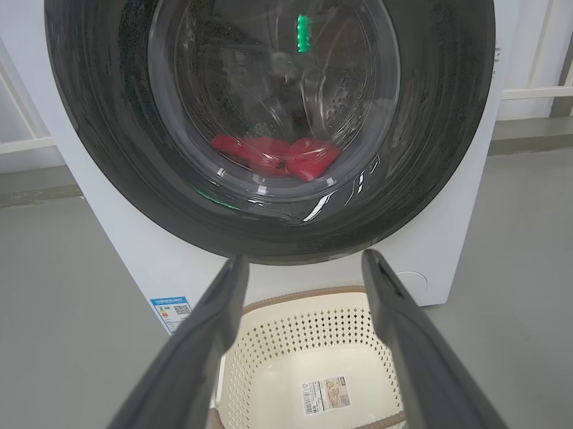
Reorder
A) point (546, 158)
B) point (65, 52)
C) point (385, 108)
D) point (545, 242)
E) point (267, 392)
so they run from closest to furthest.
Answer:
point (65, 52)
point (385, 108)
point (267, 392)
point (545, 242)
point (546, 158)

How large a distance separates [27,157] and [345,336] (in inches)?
53.26

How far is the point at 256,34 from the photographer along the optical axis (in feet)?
1.08

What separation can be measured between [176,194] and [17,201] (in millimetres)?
1176

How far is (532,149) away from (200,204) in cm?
126.0

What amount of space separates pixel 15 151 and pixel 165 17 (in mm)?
1269

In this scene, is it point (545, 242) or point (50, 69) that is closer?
point (50, 69)

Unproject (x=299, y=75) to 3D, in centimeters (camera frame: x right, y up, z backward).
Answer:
(1.6, 17.3, -36.0)

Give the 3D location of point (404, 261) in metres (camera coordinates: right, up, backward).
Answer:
(0.202, -0.081, -0.487)

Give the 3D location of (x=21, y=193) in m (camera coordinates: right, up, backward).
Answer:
(-0.966, 0.078, -1.110)

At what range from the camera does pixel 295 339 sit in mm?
537

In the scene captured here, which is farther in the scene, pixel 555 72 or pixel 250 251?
pixel 555 72

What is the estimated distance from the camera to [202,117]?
0.39 m

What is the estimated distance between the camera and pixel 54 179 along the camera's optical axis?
1.15 meters

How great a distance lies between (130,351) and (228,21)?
0.62 metres

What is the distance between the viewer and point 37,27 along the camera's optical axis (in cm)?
29.3

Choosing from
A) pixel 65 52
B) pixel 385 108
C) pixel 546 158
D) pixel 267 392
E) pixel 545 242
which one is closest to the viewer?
pixel 65 52

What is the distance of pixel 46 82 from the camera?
0.33 meters

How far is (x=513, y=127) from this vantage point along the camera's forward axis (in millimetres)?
1069

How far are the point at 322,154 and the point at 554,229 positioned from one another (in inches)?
27.41

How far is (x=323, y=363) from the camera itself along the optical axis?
1.716ft

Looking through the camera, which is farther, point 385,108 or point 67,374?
point 67,374

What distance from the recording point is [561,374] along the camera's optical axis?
1.389ft
